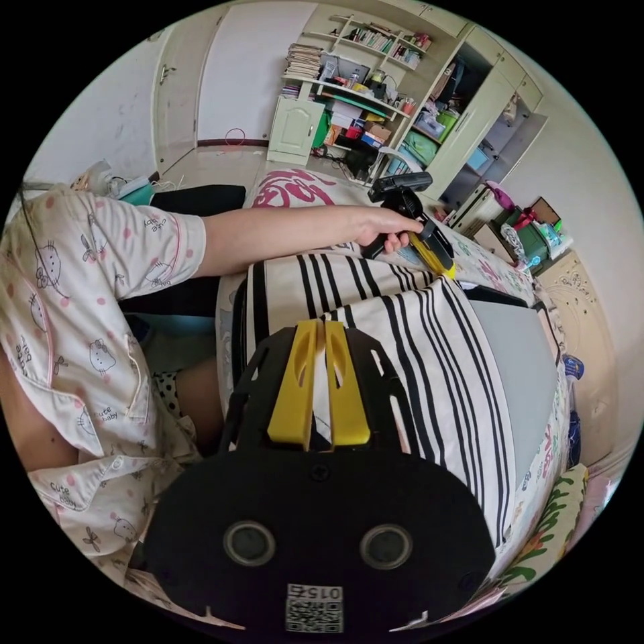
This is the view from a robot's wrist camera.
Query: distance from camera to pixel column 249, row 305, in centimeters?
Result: 23cm
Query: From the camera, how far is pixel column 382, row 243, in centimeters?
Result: 34cm
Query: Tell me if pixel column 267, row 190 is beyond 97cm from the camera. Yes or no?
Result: No
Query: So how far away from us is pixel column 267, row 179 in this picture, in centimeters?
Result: 43cm
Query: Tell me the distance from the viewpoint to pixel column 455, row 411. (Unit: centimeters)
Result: 22cm
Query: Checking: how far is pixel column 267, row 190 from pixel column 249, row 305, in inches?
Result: 14in
